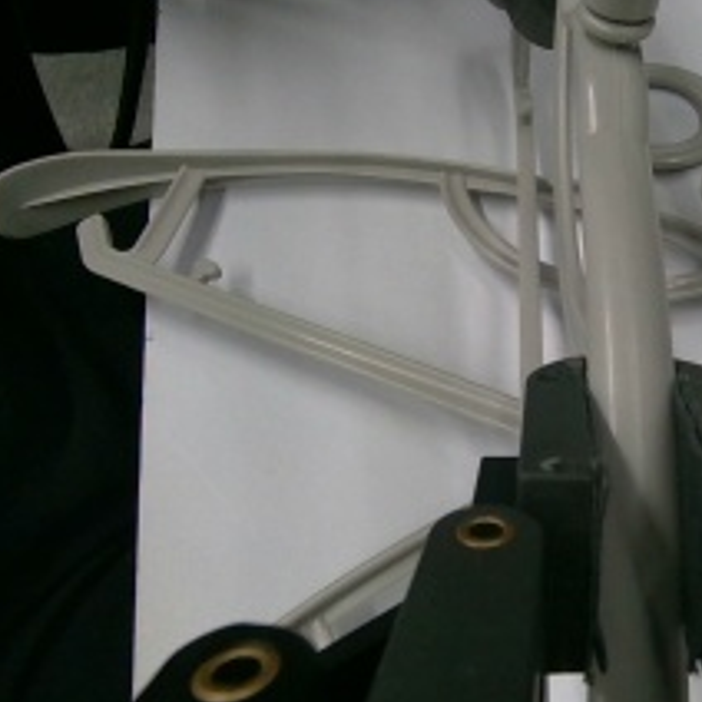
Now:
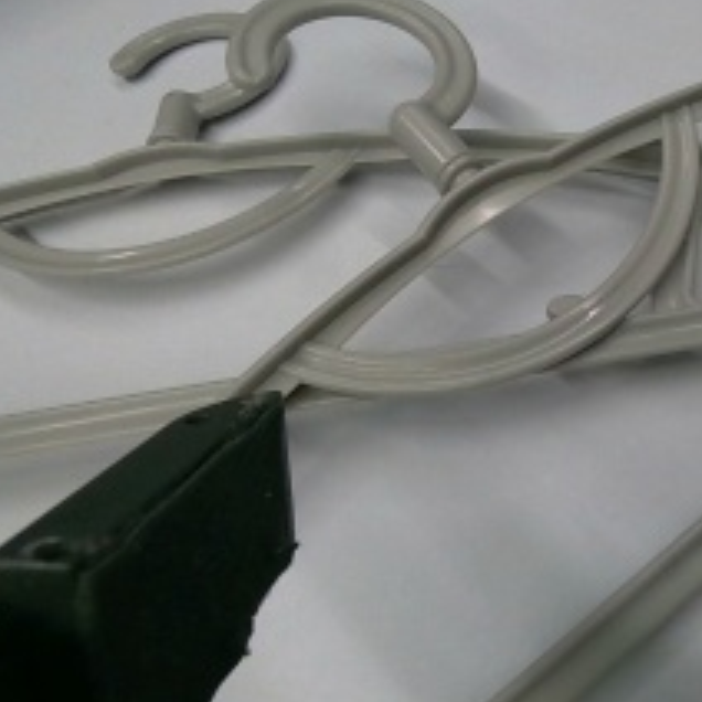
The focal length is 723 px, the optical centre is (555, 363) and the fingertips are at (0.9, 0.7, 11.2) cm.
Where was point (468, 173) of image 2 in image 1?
out of view
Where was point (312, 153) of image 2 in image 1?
out of view
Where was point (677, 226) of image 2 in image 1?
out of view
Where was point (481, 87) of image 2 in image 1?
out of view
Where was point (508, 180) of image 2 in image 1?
out of view
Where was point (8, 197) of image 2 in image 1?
[481, 175]
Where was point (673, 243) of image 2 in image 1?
out of view
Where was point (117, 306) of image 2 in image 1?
[514, 301]
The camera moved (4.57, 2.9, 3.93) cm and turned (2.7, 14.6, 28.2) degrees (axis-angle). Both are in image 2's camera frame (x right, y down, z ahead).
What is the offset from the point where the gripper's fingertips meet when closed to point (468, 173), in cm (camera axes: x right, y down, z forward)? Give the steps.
Match in image 1: out of view, so can't triangulate
Depth ≈ 17.8 cm
Right of the camera = (x − centre x) × depth ÷ focal length = (468 − 555) × 17.8 ÷ 723 = -2.1 cm
Down from the camera = (y − centre y) × depth ÷ focal length = (173 − 363) × 17.8 ÷ 723 = -4.7 cm
Offset = (right, down, depth) − fingertips = (-2.1, -4.7, 17.8) − (0.9, 0.7, 11.2) = (-3.0, -5.4, 6.6) cm
Is that point where the fingertips would close? no
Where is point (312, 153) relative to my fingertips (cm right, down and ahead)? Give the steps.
Match in image 1: out of view, so can't triangulate
Depth ≈ 21.9 cm
Right of the camera = (x − centre x) × depth ÷ focal length = (312 − 555) × 21.9 ÷ 723 = -7.4 cm
Down from the camera = (y − centre y) × depth ÷ focal length = (153 − 363) × 21.9 ÷ 723 = -6.4 cm
Offset = (right, down, depth) − fingertips = (-7.4, -6.4, 21.9) − (0.9, 0.7, 11.2) = (-8.3, -7.1, 10.7) cm
Is that point where the fingertips would close? no
